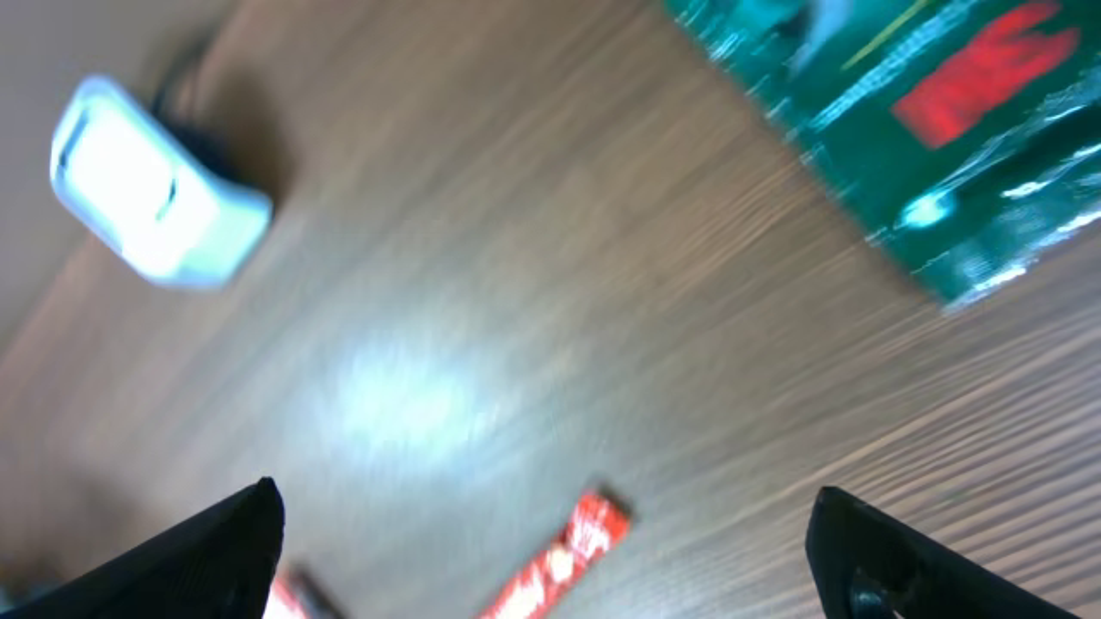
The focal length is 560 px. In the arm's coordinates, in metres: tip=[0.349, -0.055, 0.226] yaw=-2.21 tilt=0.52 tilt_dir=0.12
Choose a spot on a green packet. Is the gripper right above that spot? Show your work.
Green packet: at (931, 95)
Going straight down, the gripper lands at: (700, 346)
Gap right in the picture: about 0.102 m
Gap up in the picture: about 0.124 m
Picture right, in the arm's axes = (cos(yaw), sin(yaw)) = (cos(-2.21), sin(-2.21)) = (-0.597, -0.803)
Picture up, in the arm's axes = (-sin(yaw), cos(yaw)) = (0.803, -0.597)
Move = gap right * picture right + gap up * picture up = 0.102 * (-0.597, -0.803) + 0.124 * (0.803, -0.597) = (0.039, -0.156) m
Goal = tip + move = (0.349, -0.055) + (0.039, -0.156) = (0.388, -0.211) m
Distance to move = sqrt(0.039^2 + (-0.156)^2) = 0.161 m
Lined up (within 0.02 m)? 0.161 >= 0.02, so no
